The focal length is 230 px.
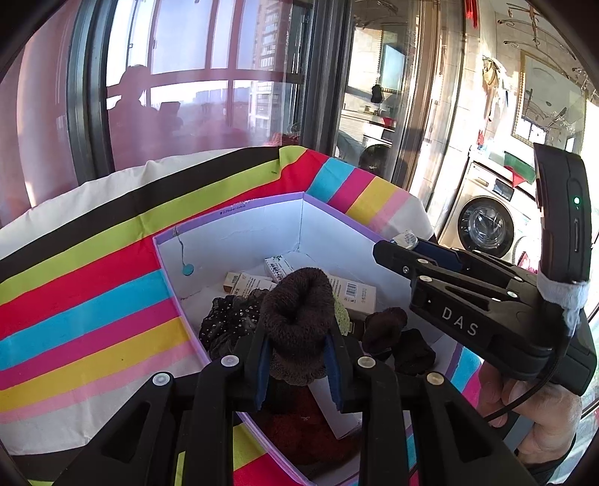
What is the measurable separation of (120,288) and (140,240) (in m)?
0.088

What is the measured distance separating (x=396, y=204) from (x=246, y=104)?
1.326 feet

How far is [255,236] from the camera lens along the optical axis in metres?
0.339

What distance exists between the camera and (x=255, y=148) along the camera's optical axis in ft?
1.316

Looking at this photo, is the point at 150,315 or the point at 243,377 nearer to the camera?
the point at 243,377

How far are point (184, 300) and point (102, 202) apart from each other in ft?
0.711

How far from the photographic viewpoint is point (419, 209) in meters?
0.271

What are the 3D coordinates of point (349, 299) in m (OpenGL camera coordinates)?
(0.064, -0.049, -0.268)

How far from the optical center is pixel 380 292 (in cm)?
29.6

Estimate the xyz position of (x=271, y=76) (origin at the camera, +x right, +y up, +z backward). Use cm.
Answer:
(-5.8, 43.5, -42.6)

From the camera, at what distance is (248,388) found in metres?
0.068

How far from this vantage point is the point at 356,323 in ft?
0.848

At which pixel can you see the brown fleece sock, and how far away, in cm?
(297, 318), 10.7 cm

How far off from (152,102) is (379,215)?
44.4cm

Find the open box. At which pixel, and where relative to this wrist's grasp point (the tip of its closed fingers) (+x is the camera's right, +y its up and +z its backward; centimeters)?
(232,239), offset (-8.8, 6.1, -18.3)

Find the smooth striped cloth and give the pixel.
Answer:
(86, 299)

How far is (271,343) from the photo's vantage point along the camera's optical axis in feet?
0.332

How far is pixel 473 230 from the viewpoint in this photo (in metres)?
1.269

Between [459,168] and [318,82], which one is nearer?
[318,82]

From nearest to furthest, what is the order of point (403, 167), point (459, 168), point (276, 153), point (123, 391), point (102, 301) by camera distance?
point (123, 391) < point (102, 301) < point (276, 153) < point (403, 167) < point (459, 168)
